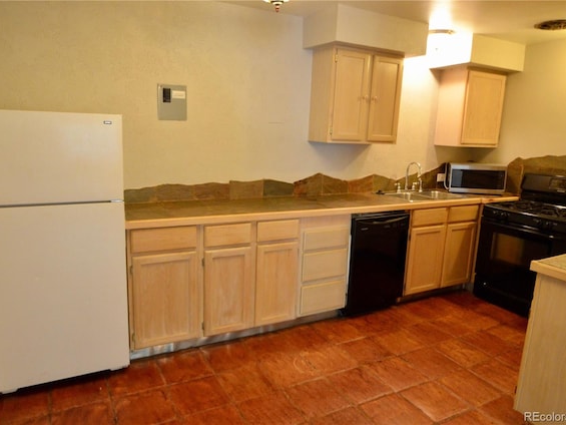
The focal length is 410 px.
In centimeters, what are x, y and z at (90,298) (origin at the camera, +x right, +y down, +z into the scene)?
(-106, 47, 223)

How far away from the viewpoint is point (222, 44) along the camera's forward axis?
9.96ft

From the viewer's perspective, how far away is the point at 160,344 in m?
2.58

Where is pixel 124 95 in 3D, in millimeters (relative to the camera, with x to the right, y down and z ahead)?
(-1077, -794, 2756)

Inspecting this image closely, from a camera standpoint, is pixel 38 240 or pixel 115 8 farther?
pixel 115 8

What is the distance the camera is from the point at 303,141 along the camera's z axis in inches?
139

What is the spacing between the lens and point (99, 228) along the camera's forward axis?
2185mm

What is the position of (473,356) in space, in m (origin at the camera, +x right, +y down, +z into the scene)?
(1.30, 0.98, 2.85)

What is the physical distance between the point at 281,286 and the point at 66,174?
5.18 ft

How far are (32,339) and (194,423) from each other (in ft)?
3.17

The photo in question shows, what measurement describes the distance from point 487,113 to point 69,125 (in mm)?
3827

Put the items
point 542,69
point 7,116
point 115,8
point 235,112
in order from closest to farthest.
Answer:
point 7,116 < point 115,8 < point 235,112 < point 542,69

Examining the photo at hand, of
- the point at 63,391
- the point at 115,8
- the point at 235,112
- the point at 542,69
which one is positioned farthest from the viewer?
the point at 542,69

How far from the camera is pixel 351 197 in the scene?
363 centimetres

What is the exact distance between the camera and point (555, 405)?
193 cm

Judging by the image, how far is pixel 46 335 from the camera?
2.16 meters

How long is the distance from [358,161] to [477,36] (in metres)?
1.54

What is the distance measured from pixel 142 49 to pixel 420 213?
249 centimetres

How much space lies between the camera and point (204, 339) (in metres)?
2.80

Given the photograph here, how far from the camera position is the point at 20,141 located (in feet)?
6.37

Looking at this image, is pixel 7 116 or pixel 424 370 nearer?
pixel 7 116

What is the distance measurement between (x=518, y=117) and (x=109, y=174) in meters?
3.98

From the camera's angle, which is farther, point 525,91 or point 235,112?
point 525,91
